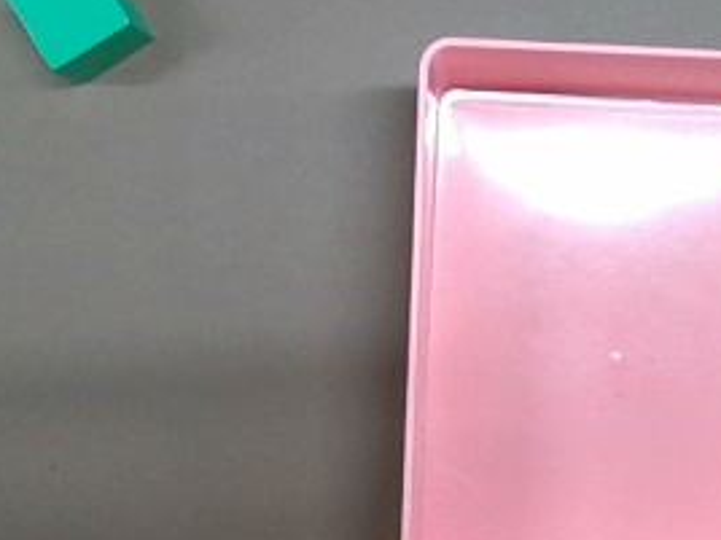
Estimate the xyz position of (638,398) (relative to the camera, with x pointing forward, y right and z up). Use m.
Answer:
(0.601, 0.164, -0.076)

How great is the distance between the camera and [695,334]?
0.60 meters

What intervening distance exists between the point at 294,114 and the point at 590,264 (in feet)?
0.62

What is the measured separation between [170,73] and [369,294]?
16.5 centimetres

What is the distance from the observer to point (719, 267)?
0.59 m

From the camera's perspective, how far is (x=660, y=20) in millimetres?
589

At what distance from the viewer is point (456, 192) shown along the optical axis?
60.2 centimetres

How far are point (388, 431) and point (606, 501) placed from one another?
13.8cm

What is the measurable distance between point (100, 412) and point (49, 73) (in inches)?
7.63

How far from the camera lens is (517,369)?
1.987ft

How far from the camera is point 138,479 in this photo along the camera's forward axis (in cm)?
62.2

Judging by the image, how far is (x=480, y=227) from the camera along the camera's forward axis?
60.2 centimetres

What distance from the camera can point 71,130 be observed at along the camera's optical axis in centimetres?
61.3

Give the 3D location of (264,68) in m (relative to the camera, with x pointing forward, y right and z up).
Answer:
(0.604, -0.052, 0.110)

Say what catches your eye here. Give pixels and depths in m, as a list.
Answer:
- green cube (73, 9): 0.559 m
